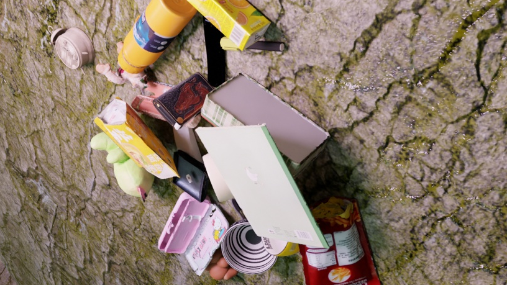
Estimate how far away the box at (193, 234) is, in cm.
135.0
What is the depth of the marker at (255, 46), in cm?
96.8
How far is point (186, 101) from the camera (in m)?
1.068
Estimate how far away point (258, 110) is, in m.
0.955
